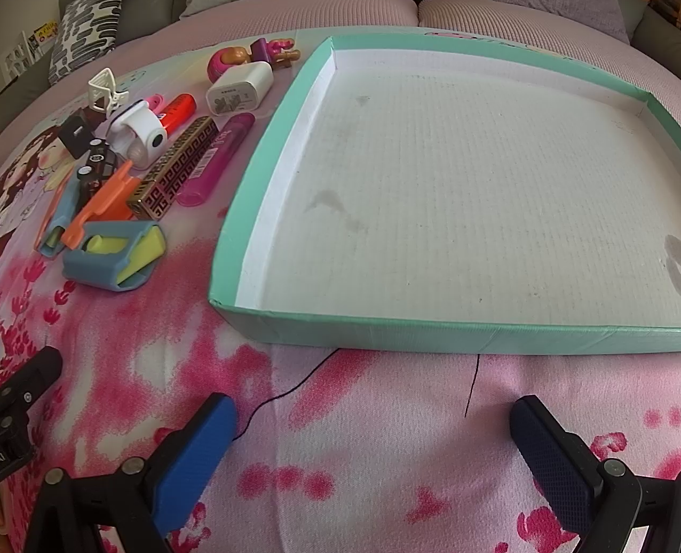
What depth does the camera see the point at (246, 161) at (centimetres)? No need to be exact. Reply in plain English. The point at (246, 161) has a depth from the camera of 18 centimetres.
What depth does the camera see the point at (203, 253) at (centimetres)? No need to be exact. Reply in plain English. The point at (203, 253) has a depth from the camera of 14 centimetres.
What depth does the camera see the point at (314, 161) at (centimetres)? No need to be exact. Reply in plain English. The point at (314, 161) has a depth from the camera of 17 centimetres.
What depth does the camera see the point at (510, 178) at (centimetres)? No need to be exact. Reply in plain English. The point at (510, 178) has a depth from the camera of 15 centimetres.
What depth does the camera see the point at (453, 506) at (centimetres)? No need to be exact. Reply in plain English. The point at (453, 506) has a depth from the camera of 8 centimetres.
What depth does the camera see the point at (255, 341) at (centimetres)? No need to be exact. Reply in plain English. The point at (255, 341) has a depth from the camera of 12 centimetres.
